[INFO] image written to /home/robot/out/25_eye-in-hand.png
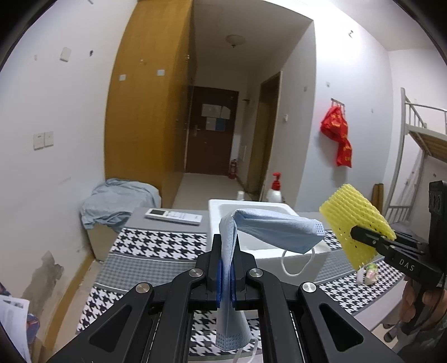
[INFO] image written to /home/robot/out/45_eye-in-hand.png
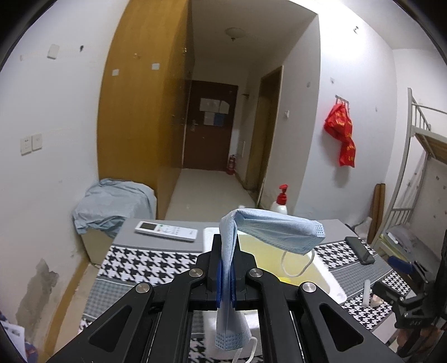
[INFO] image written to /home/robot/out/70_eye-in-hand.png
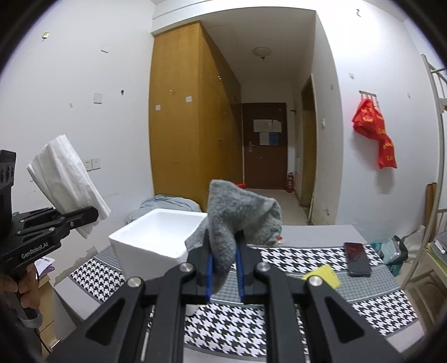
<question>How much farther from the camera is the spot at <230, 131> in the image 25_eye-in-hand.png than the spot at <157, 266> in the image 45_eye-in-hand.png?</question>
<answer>134.7 inches</answer>
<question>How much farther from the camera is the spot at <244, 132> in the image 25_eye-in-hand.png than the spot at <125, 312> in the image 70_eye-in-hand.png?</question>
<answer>136.3 inches</answer>
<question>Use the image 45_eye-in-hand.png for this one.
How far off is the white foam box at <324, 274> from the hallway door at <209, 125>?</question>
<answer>150.0 inches</answer>
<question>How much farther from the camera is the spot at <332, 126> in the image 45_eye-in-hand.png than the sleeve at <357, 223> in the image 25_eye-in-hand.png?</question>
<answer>39.2 inches</answer>
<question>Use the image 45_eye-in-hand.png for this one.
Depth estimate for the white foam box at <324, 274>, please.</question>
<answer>7.7 inches</answer>
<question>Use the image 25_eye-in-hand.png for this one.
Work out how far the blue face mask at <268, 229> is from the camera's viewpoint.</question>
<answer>4.2 inches</answer>
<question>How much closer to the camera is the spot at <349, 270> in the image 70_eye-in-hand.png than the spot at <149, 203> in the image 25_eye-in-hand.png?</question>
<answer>37.4 inches</answer>
